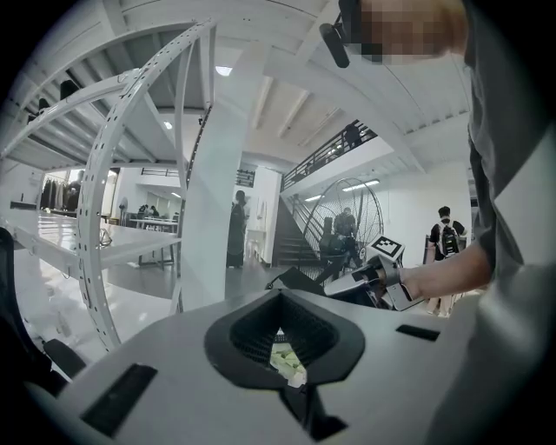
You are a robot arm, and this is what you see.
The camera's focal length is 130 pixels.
In this image, the depth of the point at (x=379, y=145) is roughly 1.921 meters.
In this image, the depth of the point at (x=346, y=168) is roughly 2.730 meters.
In this image, the depth of the point at (x=193, y=260) is roughly 0.550 meters.
In this image, the depth of the point at (x=269, y=324) is roughly 0.085 meters.
In this image, the depth of the point at (x=313, y=326) is roughly 0.065 meters.
